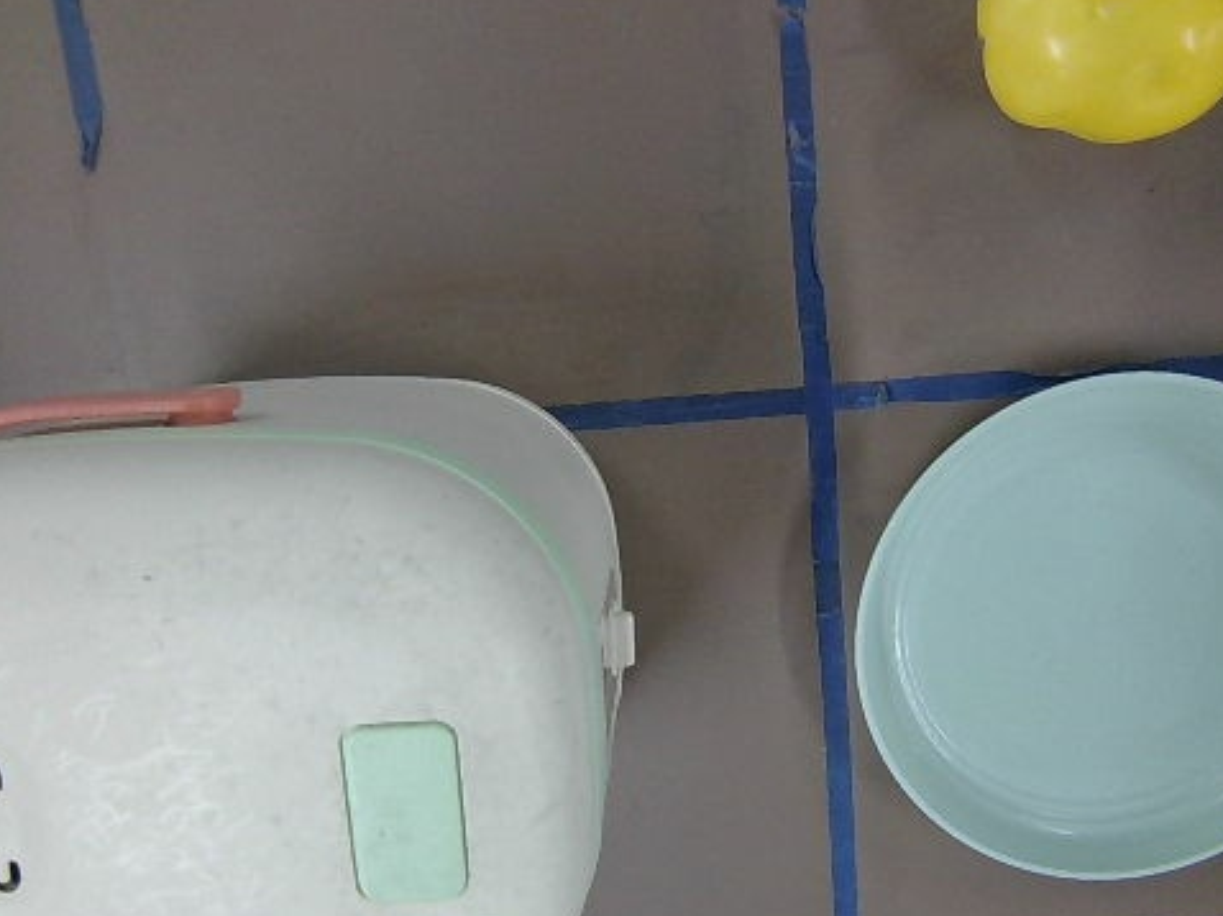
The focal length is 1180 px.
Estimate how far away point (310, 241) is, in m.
0.42
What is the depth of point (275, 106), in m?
0.41
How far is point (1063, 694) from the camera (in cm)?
46.7
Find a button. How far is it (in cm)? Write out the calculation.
Pixel: (410, 807)
Edges: (348, 818), (460, 808)
Size in pixels = √((460 - 348)² + (818 - 808)²) = 112 px
Physical size ≈ 2.6 cm
Depth = focal length · physical size / size in pixels = 1180 · 2.6 / 112 = 27.4 cm
